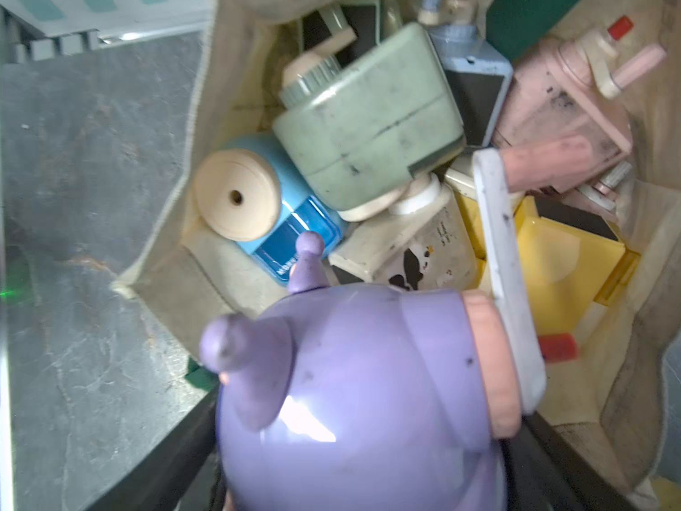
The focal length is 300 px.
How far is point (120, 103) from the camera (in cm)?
31.7
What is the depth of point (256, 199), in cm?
16.4
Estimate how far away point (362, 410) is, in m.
0.06
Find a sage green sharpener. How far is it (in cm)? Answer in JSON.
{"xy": [367, 128], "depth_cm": 13.8}
